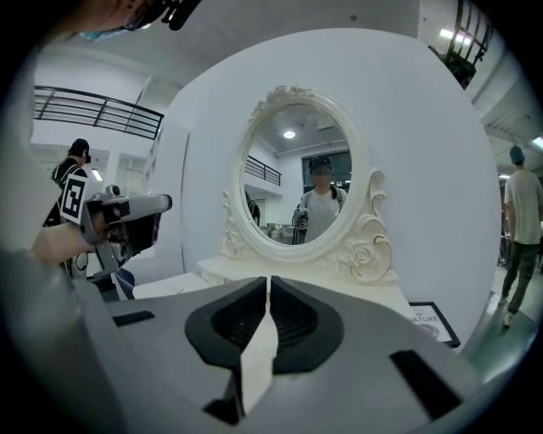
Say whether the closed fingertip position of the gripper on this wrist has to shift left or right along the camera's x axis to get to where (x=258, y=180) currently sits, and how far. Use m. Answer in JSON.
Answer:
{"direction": "left", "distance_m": 0.055}

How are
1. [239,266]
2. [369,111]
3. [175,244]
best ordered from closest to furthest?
[369,111] < [239,266] < [175,244]

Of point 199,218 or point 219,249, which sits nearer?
point 219,249

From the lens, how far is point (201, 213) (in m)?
0.79

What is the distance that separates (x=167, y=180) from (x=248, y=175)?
81.5 cm

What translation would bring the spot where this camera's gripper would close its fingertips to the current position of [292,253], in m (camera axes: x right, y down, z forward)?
(0.072, 0.073, 0.299)

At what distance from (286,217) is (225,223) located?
0.995ft

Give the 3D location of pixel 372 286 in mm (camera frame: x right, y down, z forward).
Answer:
(285, 207, 280)

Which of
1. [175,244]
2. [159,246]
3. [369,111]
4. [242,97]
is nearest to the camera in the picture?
[369,111]

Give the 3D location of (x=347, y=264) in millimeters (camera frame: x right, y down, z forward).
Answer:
(214, 145, 322)

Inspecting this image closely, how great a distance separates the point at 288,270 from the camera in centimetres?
41.9

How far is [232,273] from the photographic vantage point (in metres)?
0.44

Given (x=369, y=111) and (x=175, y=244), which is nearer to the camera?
(x=369, y=111)

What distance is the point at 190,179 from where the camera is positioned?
89.3 cm

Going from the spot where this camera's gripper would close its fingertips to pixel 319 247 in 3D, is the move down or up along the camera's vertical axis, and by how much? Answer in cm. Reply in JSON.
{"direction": "down", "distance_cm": 4.7}

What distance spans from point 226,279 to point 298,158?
535mm

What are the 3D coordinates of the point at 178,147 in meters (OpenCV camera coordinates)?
(-0.844, -0.606, 0.924)

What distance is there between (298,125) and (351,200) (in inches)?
14.28

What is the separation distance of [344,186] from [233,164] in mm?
484

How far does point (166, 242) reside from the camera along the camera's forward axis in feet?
2.81

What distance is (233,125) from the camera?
2.102 feet

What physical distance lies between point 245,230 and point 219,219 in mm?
250

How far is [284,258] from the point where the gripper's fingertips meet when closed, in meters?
0.33

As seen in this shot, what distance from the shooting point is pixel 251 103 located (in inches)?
22.58

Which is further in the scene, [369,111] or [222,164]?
[222,164]

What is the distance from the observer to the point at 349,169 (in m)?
0.34

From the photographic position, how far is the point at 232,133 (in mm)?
645
